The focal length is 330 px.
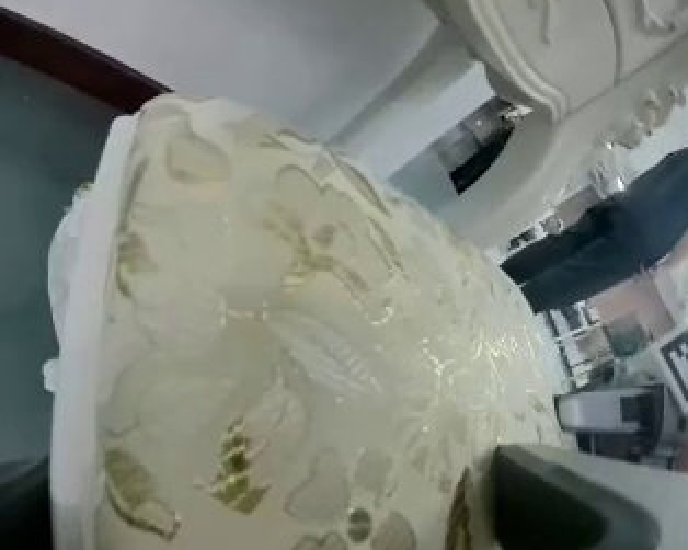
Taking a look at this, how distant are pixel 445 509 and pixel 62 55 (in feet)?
2.87

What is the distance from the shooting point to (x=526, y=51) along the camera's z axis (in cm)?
21.2

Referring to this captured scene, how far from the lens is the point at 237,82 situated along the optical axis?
60.3cm

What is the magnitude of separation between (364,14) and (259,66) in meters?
0.22

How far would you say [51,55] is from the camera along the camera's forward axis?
45.3 cm

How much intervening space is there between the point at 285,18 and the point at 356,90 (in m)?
0.20

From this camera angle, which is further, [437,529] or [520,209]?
[520,209]

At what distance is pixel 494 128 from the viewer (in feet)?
10.84

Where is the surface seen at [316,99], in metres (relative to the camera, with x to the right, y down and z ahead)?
(-0.050, -0.368, 0.655)

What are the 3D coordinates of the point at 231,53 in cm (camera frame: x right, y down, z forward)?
(-20.4, -43.3, 55.7)

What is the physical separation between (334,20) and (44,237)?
60.8 cm

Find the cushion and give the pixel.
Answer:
(257, 384)

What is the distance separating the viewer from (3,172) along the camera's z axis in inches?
14.17

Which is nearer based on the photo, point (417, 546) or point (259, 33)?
point (417, 546)

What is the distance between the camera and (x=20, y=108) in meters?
0.41

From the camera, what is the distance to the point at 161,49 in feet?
1.70

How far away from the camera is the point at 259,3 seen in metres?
0.49

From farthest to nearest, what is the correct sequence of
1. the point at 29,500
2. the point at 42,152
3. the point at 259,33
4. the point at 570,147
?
the point at 259,33, the point at 42,152, the point at 570,147, the point at 29,500

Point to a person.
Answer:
(627, 218)
